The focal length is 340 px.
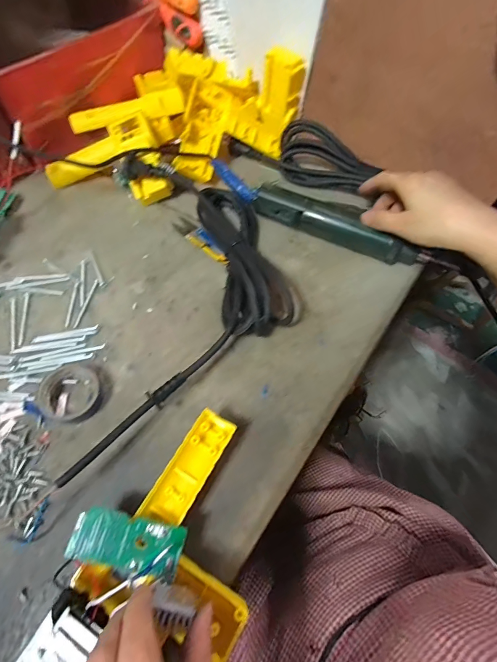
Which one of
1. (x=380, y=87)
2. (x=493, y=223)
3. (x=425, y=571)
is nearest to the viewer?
(x=493, y=223)

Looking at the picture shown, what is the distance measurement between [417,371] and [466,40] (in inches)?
40.82

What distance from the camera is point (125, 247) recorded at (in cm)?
41.3

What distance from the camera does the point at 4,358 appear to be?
33.5 centimetres

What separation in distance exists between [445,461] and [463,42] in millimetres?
1097

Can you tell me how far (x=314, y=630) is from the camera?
12.37 inches

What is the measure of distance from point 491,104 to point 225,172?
306mm

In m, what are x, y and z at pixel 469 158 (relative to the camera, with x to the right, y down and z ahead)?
(0.271, -0.212, 0.416)

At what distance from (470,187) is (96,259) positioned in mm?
476

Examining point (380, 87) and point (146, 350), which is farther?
point (380, 87)

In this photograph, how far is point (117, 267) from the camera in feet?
1.302

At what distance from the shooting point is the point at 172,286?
1.281 feet

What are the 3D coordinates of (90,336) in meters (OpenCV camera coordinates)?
(-0.165, 0.006, 0.353)

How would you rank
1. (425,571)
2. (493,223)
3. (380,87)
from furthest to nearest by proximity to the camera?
(380,87) → (425,571) → (493,223)

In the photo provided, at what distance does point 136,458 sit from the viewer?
0.985 ft

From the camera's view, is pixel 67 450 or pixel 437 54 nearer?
pixel 67 450

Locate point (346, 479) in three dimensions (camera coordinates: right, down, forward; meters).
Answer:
(0.141, 0.214, 0.485)

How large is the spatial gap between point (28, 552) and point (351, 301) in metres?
0.379

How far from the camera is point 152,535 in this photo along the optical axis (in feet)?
0.793

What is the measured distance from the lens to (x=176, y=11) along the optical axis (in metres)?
0.474

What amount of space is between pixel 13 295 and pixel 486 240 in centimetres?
47.5

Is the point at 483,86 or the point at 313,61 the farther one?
the point at 313,61

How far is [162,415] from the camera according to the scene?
32.0 centimetres
